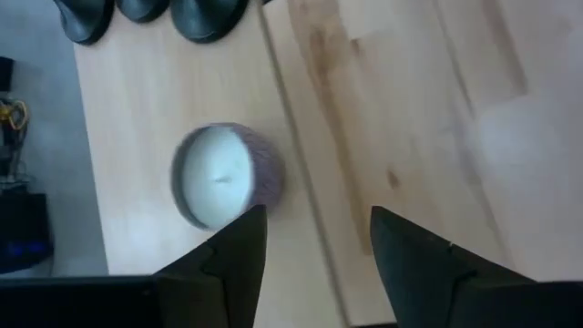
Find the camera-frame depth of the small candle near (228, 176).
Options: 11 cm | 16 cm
16 cm
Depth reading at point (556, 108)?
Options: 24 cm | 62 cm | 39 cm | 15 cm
24 cm
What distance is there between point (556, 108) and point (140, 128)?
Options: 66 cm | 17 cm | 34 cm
34 cm
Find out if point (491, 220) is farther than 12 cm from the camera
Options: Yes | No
Yes
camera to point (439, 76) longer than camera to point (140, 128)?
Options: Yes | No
Yes
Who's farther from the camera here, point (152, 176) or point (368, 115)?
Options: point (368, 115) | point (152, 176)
point (368, 115)
